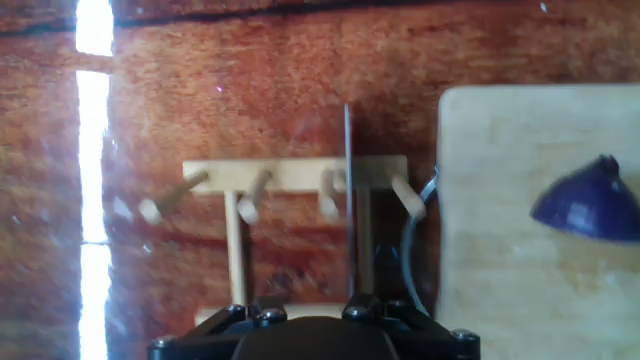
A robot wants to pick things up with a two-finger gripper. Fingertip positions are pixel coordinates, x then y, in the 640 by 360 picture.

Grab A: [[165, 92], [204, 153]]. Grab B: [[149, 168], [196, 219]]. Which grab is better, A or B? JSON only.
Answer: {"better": "B", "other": "misses"}

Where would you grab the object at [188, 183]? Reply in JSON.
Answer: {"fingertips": [[164, 170], [195, 207]]}

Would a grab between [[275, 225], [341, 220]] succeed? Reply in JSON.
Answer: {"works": false, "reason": "slips"}

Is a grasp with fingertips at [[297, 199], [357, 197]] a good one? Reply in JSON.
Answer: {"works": true}

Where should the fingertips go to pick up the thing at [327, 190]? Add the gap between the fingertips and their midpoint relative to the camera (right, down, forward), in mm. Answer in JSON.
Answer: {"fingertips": [[304, 193], [350, 187]], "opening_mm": 34, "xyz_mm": [3, 10, 329]}

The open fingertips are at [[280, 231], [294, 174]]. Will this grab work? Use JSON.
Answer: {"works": false, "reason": "slips"}

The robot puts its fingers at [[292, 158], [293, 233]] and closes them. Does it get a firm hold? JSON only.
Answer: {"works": false, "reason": "misses"}

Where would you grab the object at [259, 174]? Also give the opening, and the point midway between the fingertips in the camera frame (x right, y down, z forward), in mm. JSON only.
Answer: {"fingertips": [[233, 185], [280, 197]], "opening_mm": 33, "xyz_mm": [-45, 11, 308]}

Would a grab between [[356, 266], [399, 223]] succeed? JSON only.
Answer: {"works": false, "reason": "misses"}

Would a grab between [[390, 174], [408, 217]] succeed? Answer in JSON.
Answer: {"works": true}

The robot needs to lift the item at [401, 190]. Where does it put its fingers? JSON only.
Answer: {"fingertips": [[381, 200], [426, 181]]}

